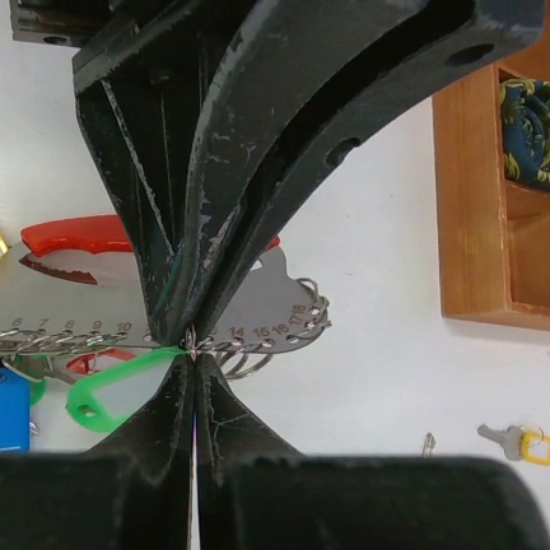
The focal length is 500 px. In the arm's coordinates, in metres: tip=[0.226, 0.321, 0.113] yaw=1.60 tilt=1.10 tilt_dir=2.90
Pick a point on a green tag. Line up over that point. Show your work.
Green tag: at (91, 400)
Going straight down, the gripper lands at: (97, 369)
Error right in the picture: about -0.026 m
Error up in the picture: about -0.011 m
Picture right, in the arm's axes = (cos(yaw), sin(yaw)) = (cos(1.60), sin(1.60)) = (-0.029, 1.000)
Picture up, in the arm's axes = (-sin(yaw), cos(yaw)) = (-1.000, -0.029)
Move = error right * picture right + error up * picture up = -0.026 * (-0.029, 1.000) + (-0.011) * (-1.000, -0.029) = (0.012, -0.026) m
Target = tip + move = (0.226, 0.321) + (0.012, -0.026) = (0.238, 0.295) m
Length of the move = sqrt(0.012^2 + (-0.026)^2) = 0.029 m
Lined up before moving (within 0.02 m)? 0.029 >= 0.02, so no
